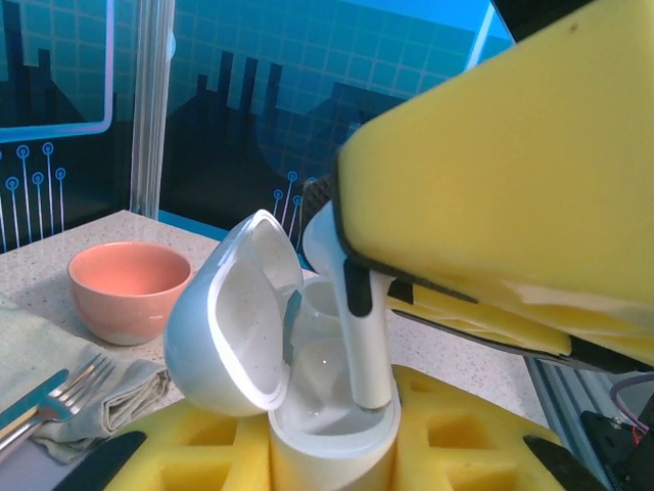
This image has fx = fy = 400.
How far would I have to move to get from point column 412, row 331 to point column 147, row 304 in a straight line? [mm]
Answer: 354 mm
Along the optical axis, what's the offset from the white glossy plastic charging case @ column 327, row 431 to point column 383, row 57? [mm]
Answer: 536 mm
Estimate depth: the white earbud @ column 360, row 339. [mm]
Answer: 52 mm
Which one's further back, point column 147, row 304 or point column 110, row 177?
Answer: Point column 110, row 177
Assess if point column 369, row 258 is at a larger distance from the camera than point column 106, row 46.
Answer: No
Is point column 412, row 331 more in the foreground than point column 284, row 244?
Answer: No
